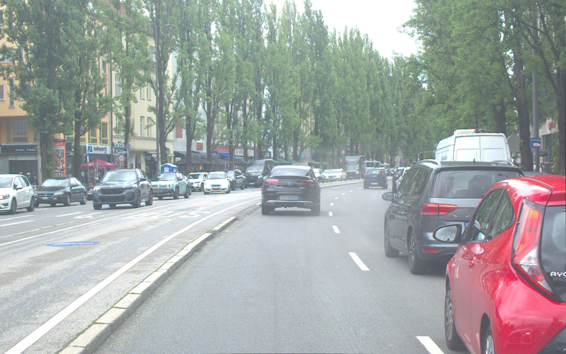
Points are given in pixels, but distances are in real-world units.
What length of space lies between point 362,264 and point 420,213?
2585 millimetres

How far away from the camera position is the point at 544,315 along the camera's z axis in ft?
18.0

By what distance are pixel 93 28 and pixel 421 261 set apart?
205ft

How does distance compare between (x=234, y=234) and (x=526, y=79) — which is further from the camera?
(x=526, y=79)

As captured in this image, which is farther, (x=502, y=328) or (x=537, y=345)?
(x=502, y=328)

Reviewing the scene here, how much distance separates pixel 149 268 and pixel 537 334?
9.00m

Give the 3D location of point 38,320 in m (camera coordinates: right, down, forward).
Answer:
(-2.19, 1.32, 9.13)

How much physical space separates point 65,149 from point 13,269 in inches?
2180

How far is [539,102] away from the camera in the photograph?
151ft

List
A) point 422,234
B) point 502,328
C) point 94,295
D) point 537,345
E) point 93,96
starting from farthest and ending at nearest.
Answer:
1. point 93,96
2. point 422,234
3. point 94,295
4. point 502,328
5. point 537,345

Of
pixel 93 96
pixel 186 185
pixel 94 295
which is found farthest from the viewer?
pixel 93 96

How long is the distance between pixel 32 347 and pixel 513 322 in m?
4.00

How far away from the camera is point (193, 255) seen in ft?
52.6

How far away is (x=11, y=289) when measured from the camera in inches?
453

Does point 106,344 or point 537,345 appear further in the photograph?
point 106,344

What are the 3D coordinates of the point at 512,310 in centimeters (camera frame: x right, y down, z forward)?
(128, 75, 558)

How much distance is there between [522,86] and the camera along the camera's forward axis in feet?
150

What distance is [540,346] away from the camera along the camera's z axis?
5.44 meters

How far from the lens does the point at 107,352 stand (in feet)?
26.3

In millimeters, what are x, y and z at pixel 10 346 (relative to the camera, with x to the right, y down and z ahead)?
(-2120, 1344, 7920)

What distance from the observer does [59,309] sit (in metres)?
9.85

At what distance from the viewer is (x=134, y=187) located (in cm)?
4059

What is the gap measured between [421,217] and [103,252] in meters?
5.68
